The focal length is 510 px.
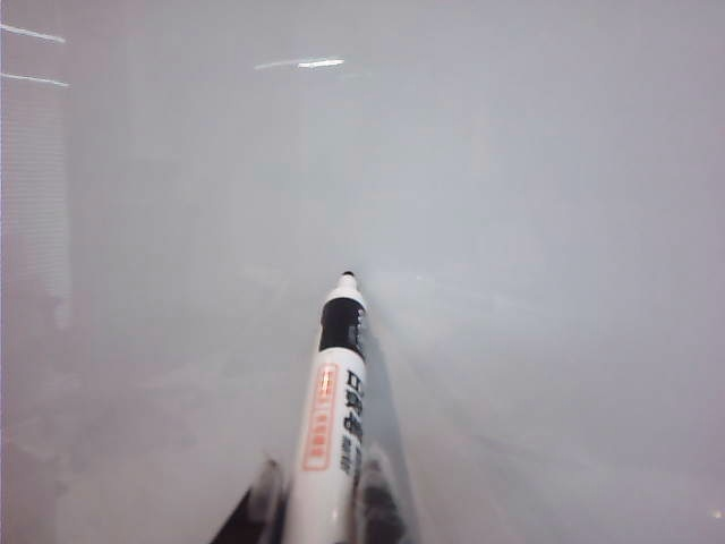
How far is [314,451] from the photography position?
98mm

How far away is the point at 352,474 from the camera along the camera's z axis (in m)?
0.097

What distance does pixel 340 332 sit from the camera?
13.3cm

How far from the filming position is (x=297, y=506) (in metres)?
0.088
